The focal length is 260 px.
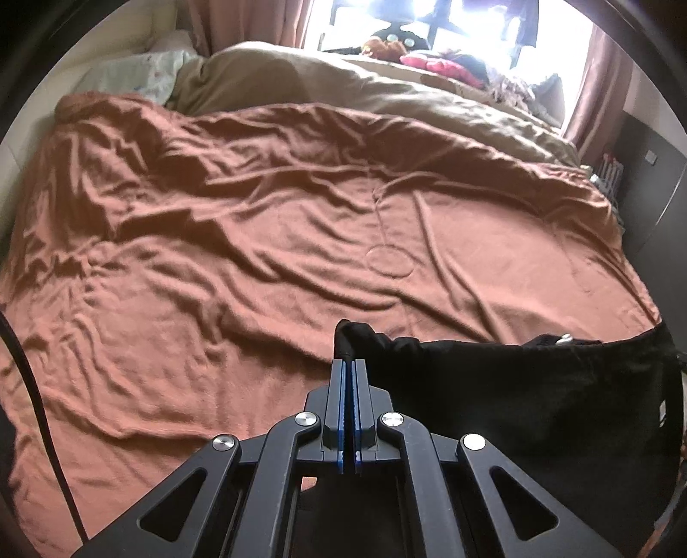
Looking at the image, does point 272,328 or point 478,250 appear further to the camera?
point 478,250

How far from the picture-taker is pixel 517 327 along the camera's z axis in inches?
9.75

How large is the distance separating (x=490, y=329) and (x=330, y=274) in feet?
0.581

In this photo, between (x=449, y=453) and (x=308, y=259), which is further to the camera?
(x=308, y=259)

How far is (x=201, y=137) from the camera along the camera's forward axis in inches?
14.90

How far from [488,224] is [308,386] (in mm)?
379

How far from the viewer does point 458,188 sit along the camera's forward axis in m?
0.422

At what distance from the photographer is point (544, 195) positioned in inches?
17.62

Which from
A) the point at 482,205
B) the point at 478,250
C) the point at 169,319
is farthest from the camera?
the point at 482,205

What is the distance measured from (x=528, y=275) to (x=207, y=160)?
0.529 meters

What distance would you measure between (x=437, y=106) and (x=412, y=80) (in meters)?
0.585

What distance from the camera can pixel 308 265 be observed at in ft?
0.892

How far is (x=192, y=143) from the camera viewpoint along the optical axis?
356 mm

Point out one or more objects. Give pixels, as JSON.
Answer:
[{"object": "black garment", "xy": [536, 399]}]

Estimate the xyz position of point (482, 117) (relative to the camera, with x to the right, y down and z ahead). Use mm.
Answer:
(423, -549, 586)

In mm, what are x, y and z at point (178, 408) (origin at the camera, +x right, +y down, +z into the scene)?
(-128, 86, 160)

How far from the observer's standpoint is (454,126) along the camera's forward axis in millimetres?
564

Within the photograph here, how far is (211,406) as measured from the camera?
168 mm
